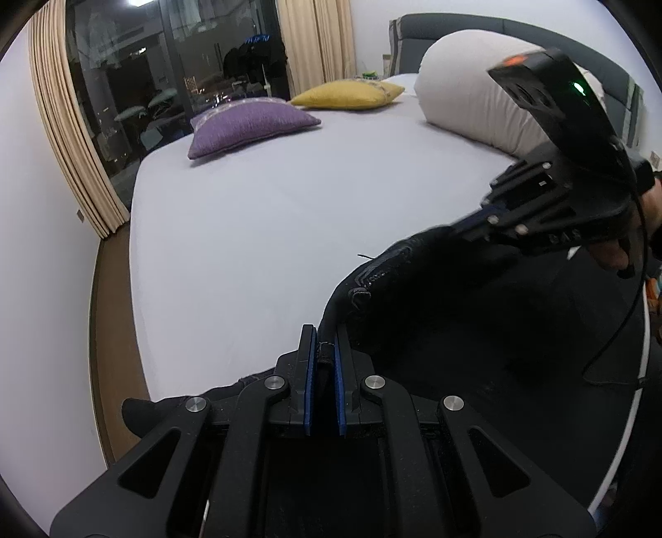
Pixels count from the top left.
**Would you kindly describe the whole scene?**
This is a bedroom with a large bed covered in white, with cushions near its far side and a padded headboard behind. Black fabric lies across the near part of the bed, held by a black gripper in the foreground while another black gripping device is held by a hand on the right. Beige curtains frame a dark window at the back left.

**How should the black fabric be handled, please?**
Please grip it gently by an edge and lift it slowly so that it doesn't snag or drag the bedding.

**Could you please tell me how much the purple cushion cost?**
Sorry, the photo can't show its price.

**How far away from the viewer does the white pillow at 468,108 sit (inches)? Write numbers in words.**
twenty-three inches

